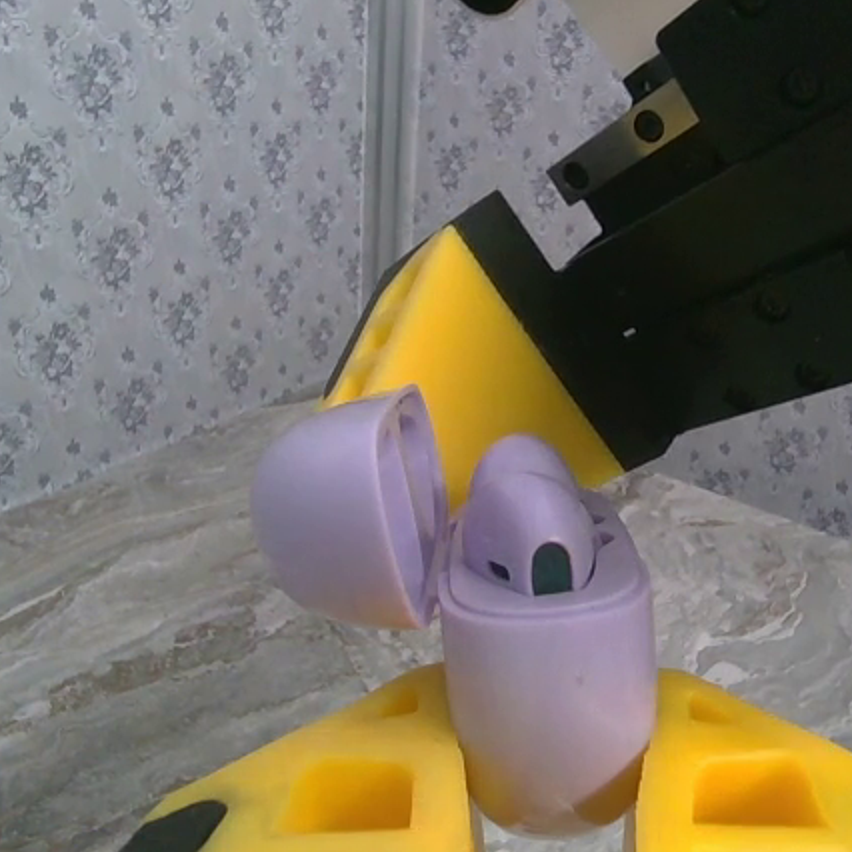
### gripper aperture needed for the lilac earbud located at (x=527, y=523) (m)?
0.012

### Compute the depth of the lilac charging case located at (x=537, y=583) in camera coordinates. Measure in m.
0.069

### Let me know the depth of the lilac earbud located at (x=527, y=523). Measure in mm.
70

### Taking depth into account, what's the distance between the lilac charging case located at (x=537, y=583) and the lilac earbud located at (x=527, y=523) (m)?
0.005

